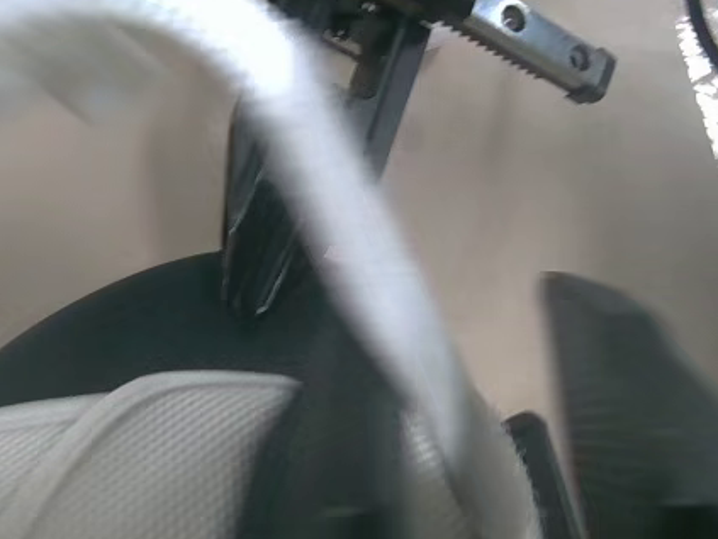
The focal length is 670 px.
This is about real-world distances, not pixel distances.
Judging from the image, how far is the point at (162, 382) from the point at (209, 270)? Round it.
Answer:
6 centimeters
Depth of the point at (617, 160) from the viewer? Round it.
Answer:
24 centimeters
Where along the depth axis is the point at (233, 402), counting from the camera? Round it.
Answer:
9 centimeters
